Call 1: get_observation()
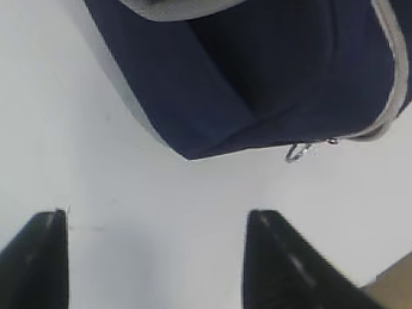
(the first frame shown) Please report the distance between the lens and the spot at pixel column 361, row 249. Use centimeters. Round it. 41 cm
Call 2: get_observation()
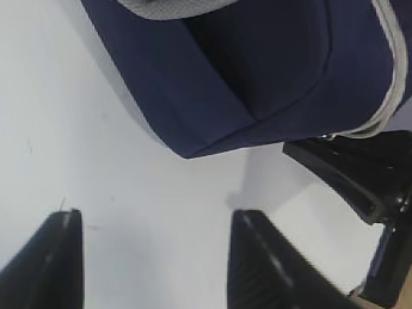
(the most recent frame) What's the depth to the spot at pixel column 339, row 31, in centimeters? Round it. 20 cm
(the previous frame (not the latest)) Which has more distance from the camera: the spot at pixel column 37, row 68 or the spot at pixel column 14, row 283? the spot at pixel column 37, row 68
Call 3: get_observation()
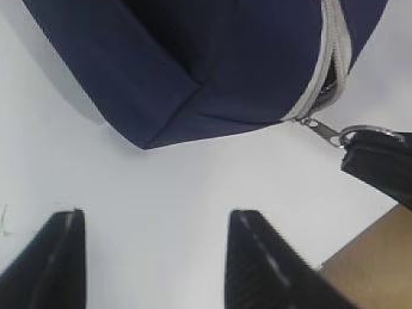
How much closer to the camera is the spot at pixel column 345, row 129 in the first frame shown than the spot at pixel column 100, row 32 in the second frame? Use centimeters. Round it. 8 cm
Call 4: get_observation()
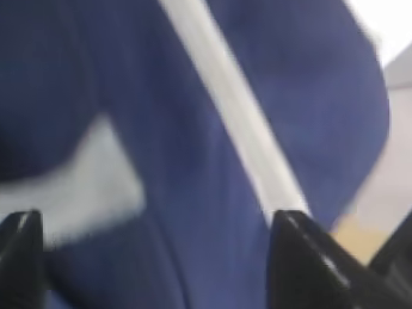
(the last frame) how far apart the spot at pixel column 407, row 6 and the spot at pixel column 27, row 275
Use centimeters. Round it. 48 cm
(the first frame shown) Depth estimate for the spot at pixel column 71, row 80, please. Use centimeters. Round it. 36 cm
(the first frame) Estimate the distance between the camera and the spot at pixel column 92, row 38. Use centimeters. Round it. 37 cm
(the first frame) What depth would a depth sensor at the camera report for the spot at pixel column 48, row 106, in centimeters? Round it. 36 cm
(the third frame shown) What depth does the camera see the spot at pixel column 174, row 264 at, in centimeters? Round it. 38 cm
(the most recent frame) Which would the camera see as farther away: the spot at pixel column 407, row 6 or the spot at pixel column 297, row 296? the spot at pixel column 407, row 6
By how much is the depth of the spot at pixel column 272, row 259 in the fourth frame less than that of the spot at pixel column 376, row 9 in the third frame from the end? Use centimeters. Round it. 8 cm
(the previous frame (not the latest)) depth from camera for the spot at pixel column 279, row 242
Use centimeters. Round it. 10 cm
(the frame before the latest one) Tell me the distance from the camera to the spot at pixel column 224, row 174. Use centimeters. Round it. 39 cm
